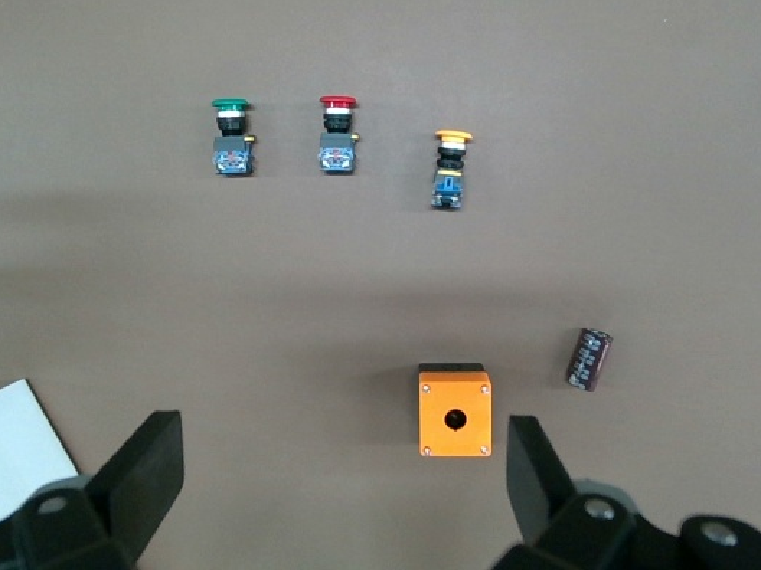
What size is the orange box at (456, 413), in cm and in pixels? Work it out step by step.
Physical size ~ 9.3 cm
Edge pixels: (456, 363), (456, 455)
Apparent size = 455 - 363 = 92 px
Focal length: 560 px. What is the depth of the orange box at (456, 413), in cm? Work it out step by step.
Depth = focal length * physical size / apparent size = 560 * 9.3 / 92 = 56.6 cm
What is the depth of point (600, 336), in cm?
58.7
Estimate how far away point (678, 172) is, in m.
0.592
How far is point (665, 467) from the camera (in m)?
0.619
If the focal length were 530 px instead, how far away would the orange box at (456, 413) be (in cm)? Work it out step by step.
Depth = focal length * physical size / apparent size = 530 * 9.3 / 92 = 53.6 cm
